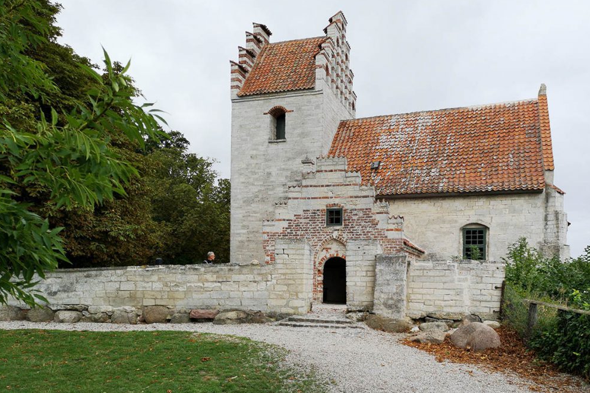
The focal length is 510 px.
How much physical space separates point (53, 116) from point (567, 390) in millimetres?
8339

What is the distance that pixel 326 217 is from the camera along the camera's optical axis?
16789mm

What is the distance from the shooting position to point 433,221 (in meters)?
20.0

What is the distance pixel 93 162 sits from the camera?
11.8 ft

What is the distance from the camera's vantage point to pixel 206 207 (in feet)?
106

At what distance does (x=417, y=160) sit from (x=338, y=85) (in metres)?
6.26

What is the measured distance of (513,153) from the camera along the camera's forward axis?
66.4 ft

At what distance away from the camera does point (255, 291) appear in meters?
14.1

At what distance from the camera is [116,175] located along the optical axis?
3783mm

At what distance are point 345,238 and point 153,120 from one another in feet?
43.2

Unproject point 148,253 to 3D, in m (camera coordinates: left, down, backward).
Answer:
(6.78, 2.63, -23.46)

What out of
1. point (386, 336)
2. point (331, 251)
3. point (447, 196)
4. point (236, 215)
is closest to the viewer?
point (386, 336)

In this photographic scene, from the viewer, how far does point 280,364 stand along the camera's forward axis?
912 centimetres

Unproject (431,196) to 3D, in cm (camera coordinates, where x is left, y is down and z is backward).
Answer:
(-543, 1, -2005)

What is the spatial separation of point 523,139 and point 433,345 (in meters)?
12.6

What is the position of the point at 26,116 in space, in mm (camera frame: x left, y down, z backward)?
(8972, -2670, -16934)

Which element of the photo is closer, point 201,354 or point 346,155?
point 201,354

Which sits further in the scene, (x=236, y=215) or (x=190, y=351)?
(x=236, y=215)

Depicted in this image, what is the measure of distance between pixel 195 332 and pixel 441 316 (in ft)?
21.2

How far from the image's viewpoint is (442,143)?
2188cm

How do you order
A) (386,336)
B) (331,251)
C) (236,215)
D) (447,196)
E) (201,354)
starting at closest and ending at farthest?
(201,354) < (386,336) < (331,251) < (447,196) < (236,215)

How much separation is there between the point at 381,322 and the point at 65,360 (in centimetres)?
745

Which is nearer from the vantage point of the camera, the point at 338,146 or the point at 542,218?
the point at 542,218
